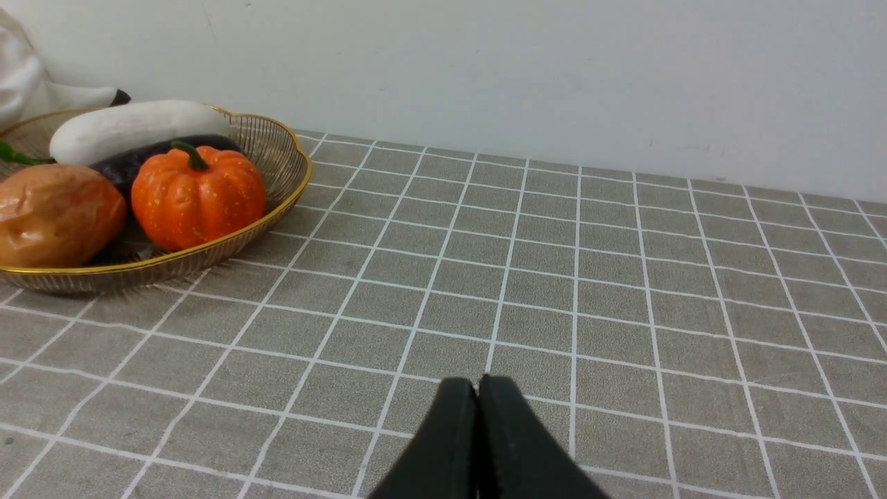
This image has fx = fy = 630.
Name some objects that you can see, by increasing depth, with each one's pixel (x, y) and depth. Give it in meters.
orange pumpkin: [185, 197], 0.388 m
gold wire basket: [130, 260], 0.403 m
dark purple eggplant: [121, 169], 0.429 m
white eggplant: [91, 137], 0.446 m
white cloth: [27, 90], 0.482 m

